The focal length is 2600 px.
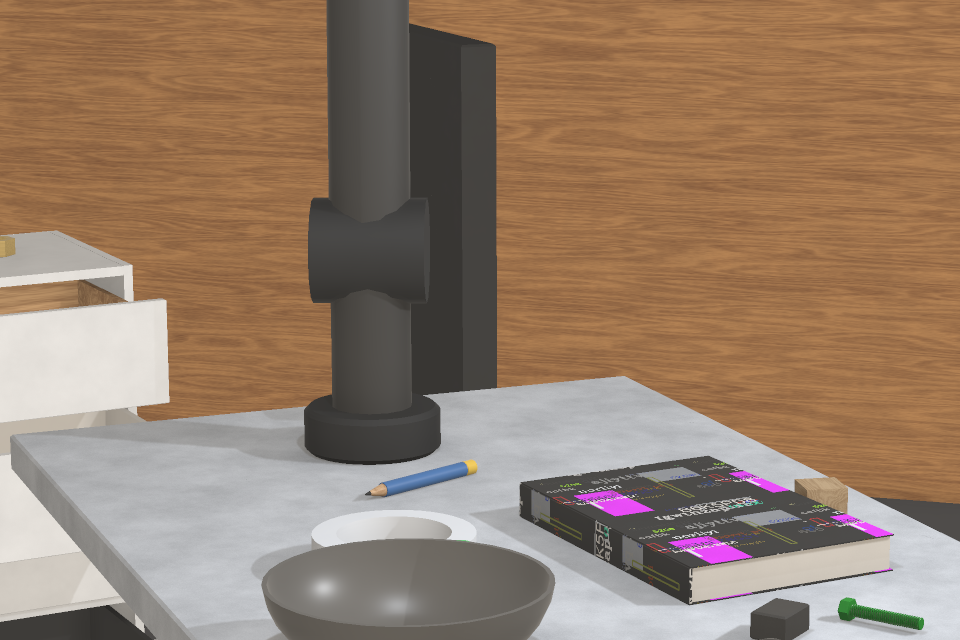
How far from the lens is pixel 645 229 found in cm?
476.2

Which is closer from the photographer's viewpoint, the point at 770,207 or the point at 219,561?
the point at 219,561

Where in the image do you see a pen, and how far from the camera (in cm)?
(424, 479), 189.8 cm

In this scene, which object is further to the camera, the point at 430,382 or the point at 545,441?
the point at 430,382

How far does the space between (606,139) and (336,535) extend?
3103 mm

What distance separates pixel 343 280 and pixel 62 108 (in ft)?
10.547

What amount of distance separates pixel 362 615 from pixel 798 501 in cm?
35.5

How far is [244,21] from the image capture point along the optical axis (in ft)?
16.126

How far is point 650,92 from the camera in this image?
4708mm

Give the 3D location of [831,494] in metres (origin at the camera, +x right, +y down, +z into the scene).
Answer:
(0.241, 0.120, 1.786)

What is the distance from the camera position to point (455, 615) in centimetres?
157.2

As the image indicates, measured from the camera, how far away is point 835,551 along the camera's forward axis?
167.7cm

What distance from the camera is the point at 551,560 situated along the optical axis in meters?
1.725

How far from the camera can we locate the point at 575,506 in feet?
5.779

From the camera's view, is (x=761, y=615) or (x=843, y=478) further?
(x=843, y=478)

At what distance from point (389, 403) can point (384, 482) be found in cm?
11.6

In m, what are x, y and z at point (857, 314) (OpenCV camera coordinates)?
(0.679, -0.010, 4.675)

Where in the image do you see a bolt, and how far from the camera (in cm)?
[878, 615], 158.6 cm

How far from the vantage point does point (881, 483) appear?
15.497 feet
